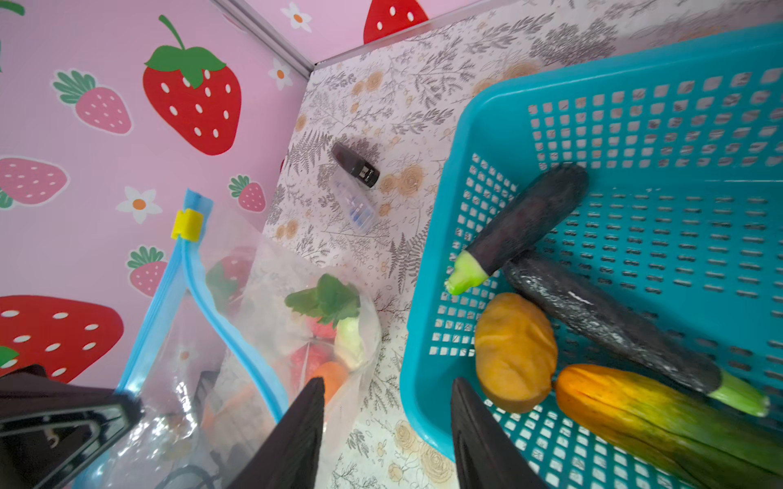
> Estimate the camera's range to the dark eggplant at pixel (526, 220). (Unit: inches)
Somewhere near 9.0 inches.
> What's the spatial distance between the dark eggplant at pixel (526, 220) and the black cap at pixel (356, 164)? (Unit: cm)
Close to 25.7 centimetres.
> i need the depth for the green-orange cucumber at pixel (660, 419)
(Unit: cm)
Depth: 17.0 centimetres.
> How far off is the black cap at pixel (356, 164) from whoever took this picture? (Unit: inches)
About 16.0 inches.
